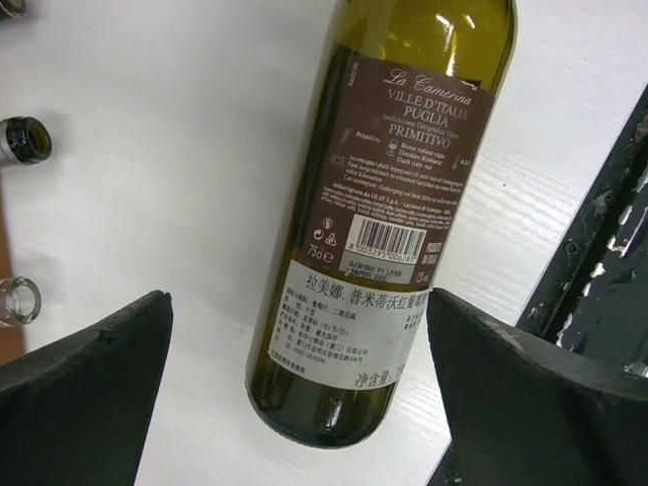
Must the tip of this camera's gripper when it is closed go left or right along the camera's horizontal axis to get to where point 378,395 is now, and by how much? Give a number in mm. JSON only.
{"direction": "right", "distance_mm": 31}

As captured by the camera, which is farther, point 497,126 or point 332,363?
point 497,126

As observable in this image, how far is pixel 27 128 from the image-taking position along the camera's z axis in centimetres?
25.2

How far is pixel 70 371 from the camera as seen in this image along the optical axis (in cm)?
8.1

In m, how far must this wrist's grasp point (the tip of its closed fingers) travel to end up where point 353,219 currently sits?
0.036

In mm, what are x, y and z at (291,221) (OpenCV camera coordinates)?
(-14, -9, 179)

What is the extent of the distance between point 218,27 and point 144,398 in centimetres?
24.0

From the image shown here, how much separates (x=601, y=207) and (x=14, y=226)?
375 mm

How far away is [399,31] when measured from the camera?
15.2cm

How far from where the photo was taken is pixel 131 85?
0.927 feet

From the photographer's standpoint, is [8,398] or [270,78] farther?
[270,78]

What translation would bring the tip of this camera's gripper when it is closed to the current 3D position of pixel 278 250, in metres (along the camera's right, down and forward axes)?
(-0.010, -0.016, 0.035)

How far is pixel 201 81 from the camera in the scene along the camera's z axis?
277mm

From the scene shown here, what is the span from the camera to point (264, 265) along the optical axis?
0.897 feet

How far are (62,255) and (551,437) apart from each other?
305 millimetres

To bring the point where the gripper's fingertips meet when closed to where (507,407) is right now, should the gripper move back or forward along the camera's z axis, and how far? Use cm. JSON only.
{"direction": "back", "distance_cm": 5.6}

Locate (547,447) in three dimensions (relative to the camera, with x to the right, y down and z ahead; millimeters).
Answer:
(40, 36, 79)

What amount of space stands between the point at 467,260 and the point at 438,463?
123 millimetres

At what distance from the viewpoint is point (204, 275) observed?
0.912ft

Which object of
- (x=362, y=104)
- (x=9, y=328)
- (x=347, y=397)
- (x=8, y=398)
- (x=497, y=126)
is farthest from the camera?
(x=9, y=328)

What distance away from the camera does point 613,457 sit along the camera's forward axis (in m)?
0.063

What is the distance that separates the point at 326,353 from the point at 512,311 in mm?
139

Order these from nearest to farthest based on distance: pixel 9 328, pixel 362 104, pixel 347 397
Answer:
pixel 362 104
pixel 347 397
pixel 9 328

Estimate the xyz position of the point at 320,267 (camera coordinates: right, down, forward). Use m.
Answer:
(-0.002, 0.009, 0.166)

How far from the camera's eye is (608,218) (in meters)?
0.252

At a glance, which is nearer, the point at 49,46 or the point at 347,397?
the point at 347,397

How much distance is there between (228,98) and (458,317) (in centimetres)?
21.4
